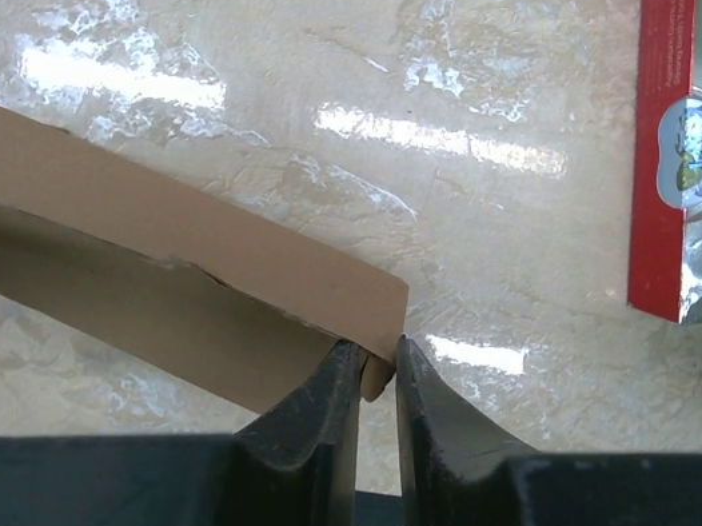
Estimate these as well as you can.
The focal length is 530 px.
Prompt: Let me know how far beyond the point at <35, 212> the point at <529, 224> sits along the viewing direction. Report lengths in centimetres.
Response: 12.6

Prompt: Let me know how far beyond the point at <279, 453> the point at <312, 43> sits along the viewing direction. Report lengths in centimetres.
Response: 19.3

Prompt: Let me know how far beyond the point at <104, 457> the point at <278, 68> sits along the viewing direction. Report lengths in centimetres.
Response: 23.2

Prompt: How far is the point at <278, 68> located from the point at <279, 453>? Report lengths in centimetres.
Response: 23.1

Prompt: In this photo, does the point at <642, 252> lie less than 50 centimetres from the point the shot was taken from? Yes or no?
Response: Yes

